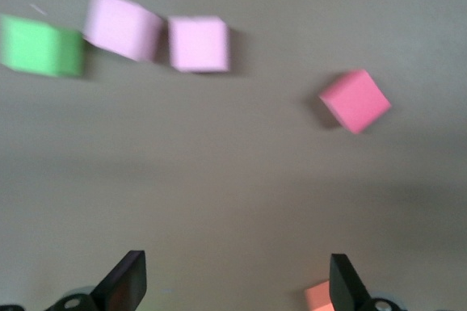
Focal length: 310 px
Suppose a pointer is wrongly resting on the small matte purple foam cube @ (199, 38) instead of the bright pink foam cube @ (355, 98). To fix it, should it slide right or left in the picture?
right

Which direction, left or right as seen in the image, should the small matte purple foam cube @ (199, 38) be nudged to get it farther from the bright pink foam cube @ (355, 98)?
left

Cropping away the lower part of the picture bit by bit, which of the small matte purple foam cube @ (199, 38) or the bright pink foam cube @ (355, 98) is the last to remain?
the small matte purple foam cube

